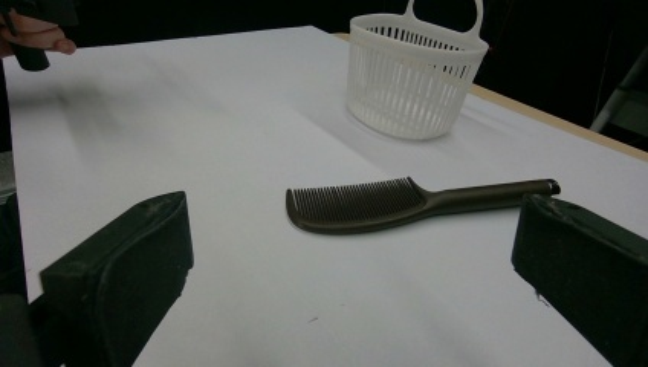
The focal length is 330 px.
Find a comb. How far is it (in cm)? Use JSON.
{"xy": [398, 202], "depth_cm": 25.3}
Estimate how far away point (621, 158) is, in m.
0.345
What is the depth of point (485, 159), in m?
0.325
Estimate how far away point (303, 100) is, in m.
0.407
